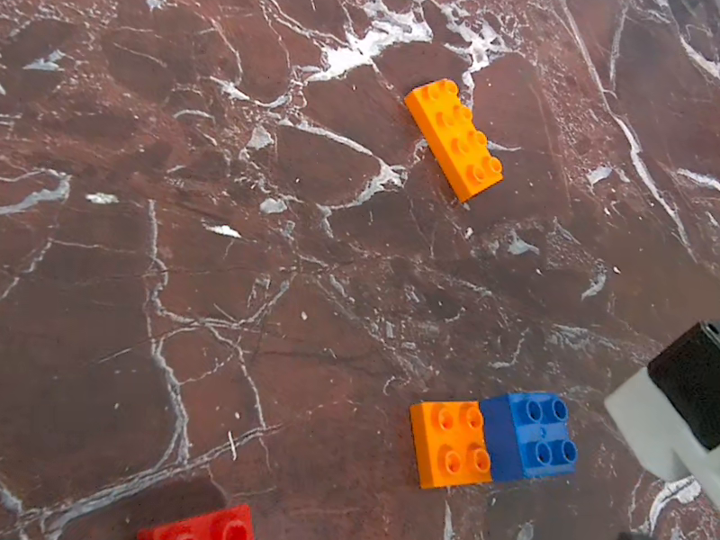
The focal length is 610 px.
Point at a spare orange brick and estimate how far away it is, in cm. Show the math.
Position in the image: (453, 138)
Edges: (425, 84), (484, 189)
Apparent span = sqrt((484 - 425)^2 + (189 - 84)^2) = 120 px
True span: about 6.2 cm
Distance = focal length * true span / apparent span = 610 * 6.2 / 120 = 31.5 cm
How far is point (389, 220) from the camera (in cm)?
30.2
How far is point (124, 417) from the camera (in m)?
0.206
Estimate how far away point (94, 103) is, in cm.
24.4
